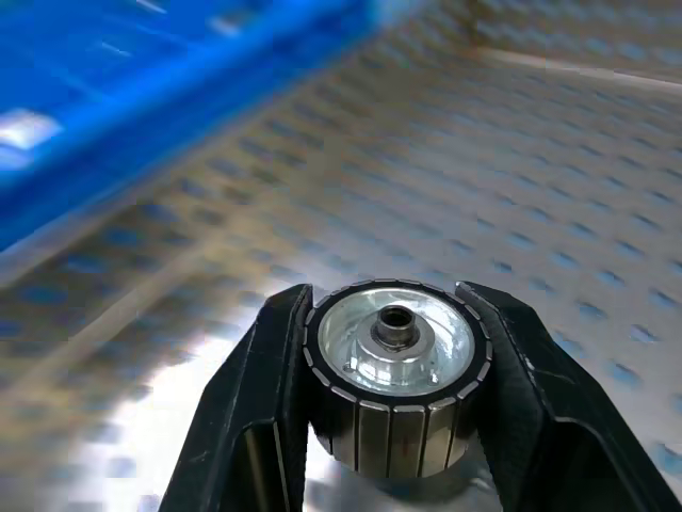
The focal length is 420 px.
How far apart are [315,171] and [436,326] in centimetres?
11.7

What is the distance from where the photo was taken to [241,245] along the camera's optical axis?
16.2 centimetres

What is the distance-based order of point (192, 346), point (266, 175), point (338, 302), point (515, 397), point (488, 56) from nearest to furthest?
point (515, 397) < point (338, 302) < point (192, 346) < point (266, 175) < point (488, 56)

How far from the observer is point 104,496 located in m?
0.111

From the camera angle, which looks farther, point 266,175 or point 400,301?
point 266,175

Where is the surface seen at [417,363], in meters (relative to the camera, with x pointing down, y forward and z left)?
(0.018, 0.073, -0.014)

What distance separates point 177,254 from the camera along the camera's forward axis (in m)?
0.159

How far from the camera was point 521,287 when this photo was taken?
0.438 feet

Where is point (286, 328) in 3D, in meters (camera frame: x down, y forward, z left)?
(0.012, 0.074, 0.009)

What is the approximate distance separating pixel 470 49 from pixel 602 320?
0.177 meters

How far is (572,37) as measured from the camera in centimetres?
20.8

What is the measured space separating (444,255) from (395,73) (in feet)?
0.404

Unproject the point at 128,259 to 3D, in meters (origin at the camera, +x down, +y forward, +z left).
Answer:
(0.001, 0.155, 0.078)

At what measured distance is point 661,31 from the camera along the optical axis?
18.7 centimetres

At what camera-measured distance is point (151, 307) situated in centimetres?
14.7

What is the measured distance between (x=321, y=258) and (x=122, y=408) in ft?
0.266

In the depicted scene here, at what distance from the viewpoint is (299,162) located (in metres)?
0.185

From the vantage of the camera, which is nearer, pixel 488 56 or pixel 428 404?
pixel 428 404

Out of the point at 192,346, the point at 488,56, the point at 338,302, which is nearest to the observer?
the point at 338,302

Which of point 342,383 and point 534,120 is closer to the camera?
point 342,383

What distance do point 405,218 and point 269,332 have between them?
4.01 inches

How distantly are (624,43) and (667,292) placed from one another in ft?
0.461

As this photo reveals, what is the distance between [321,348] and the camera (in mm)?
77
